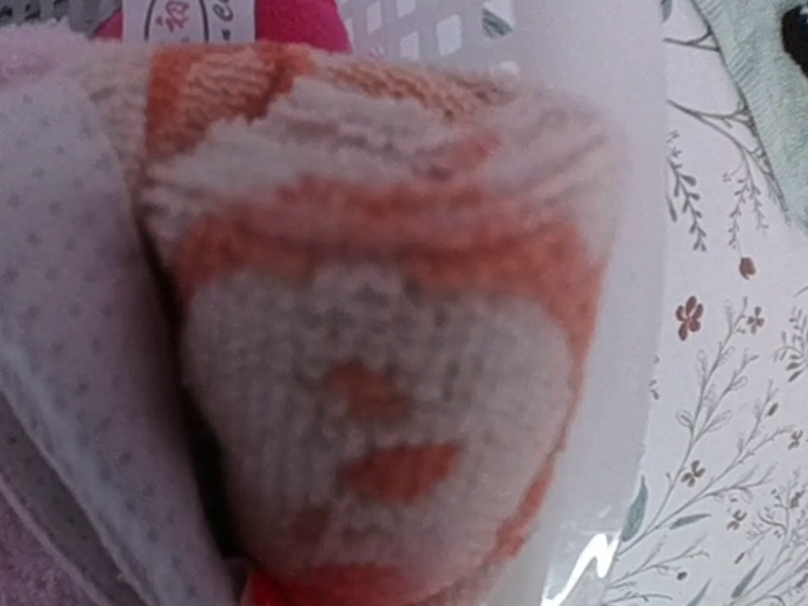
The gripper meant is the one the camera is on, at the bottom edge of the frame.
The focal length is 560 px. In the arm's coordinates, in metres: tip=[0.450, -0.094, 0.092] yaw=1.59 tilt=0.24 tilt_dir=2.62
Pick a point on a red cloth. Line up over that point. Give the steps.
Red cloth: pixel (298, 10)
Spot straight below the gripper: (292, 409)
Gap right in the picture ~ -0.001 m
Gap up in the picture ~ 0.105 m
Picture right, in the arm's axes = (cos(yaw), sin(yaw)) = (cos(1.59), sin(1.59)) = (-0.019, 1.000)
Picture up, in the arm's axes = (-sin(yaw), cos(yaw)) = (-1.000, -0.019)
Move = gap right * picture right + gap up * picture up = -0.001 * (-0.019, 1.000) + 0.105 * (-1.000, -0.019) = (-0.105, -0.003) m
Goal = tip + move = (0.450, -0.094) + (-0.105, -0.003) = (0.345, -0.097) m
Length of the move = sqrt((-0.105)**2 + (-0.003)**2) = 0.105 m
Lined up before moving (within 0.02 m)? 0.105 >= 0.02, so no
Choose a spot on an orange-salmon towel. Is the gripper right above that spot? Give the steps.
Orange-salmon towel: pixel (379, 236)
Spot straight below the gripper: (292, 409)
Gap right in the picture ~ 0.000 m
Gap up in the picture ~ 0.068 m
Picture right, in the arm's axes = (cos(yaw), sin(yaw)) = (cos(1.59), sin(1.59)) = (-0.019, 1.000)
Picture up, in the arm's axes = (-sin(yaw), cos(yaw)) = (-1.000, -0.019)
Move = gap right * picture right + gap up * picture up = 0.000 * (-0.019, 1.000) + 0.068 * (-1.000, -0.019) = (-0.068, -0.001) m
Goal = tip + move = (0.450, -0.094) + (-0.068, -0.001) = (0.382, -0.095) m
Length of the move = sqrt((-0.068)**2 + (-0.001)**2) = 0.068 m
Lined up (within 0.02 m)? 0.068 >= 0.02, so no
